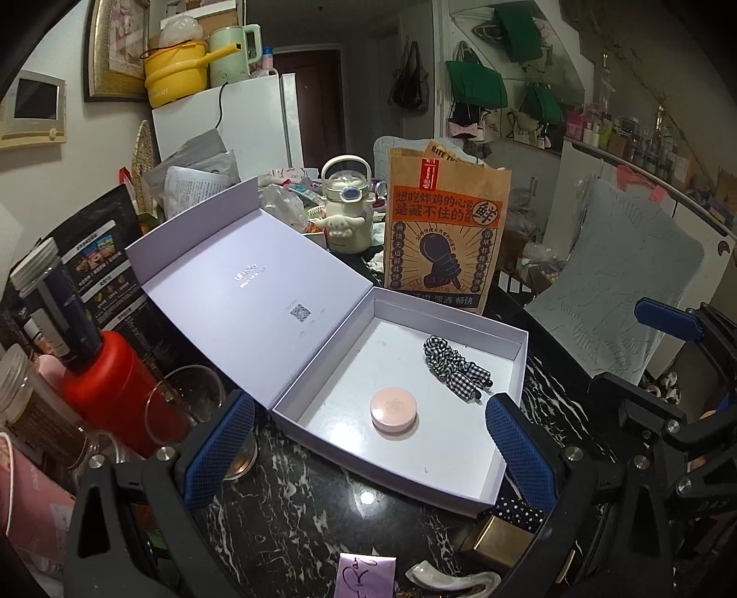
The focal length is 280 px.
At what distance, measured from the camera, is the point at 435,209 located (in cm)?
31.7

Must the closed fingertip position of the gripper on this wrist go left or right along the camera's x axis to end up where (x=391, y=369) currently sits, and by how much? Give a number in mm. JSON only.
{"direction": "right", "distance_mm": 30}

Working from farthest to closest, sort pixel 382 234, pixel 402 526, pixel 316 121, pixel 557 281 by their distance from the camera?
pixel 316 121, pixel 557 281, pixel 382 234, pixel 402 526

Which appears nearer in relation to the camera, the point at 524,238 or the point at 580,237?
the point at 580,237

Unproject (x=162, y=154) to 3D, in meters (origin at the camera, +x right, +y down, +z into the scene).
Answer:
(-0.688, -0.528, 0.652)

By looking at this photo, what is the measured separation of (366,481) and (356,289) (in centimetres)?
23.8

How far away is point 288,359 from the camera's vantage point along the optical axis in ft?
0.937

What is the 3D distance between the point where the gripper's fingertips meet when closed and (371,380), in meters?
0.216

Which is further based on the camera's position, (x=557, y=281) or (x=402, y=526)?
(x=557, y=281)

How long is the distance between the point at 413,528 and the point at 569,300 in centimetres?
80.5

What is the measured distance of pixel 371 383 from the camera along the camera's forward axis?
33.7 centimetres

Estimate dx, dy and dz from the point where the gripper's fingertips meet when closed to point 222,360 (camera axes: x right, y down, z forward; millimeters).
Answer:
(-146, 15, 126)

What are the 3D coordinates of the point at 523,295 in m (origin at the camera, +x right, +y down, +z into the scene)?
(0.842, -0.086, 1.362)

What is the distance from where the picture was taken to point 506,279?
146.9 centimetres

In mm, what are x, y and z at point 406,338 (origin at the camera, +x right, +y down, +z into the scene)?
(54, 38, 391)

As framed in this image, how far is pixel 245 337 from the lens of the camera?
0.280 metres

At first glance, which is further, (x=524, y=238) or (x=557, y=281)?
(x=524, y=238)

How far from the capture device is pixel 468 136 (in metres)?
1.581

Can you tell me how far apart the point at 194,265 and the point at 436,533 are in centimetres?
40.3

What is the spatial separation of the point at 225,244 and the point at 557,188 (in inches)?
70.14

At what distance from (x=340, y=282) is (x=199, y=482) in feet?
1.065

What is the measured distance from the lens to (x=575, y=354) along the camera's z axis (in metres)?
0.664

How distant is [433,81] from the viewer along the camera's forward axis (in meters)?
1.463

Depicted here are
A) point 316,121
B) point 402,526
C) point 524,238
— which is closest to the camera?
point 402,526

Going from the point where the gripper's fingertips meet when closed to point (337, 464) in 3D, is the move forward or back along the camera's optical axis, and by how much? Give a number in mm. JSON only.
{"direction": "forward", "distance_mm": 131}

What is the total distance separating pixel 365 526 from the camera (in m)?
0.211

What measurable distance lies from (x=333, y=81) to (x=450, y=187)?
384.3 centimetres
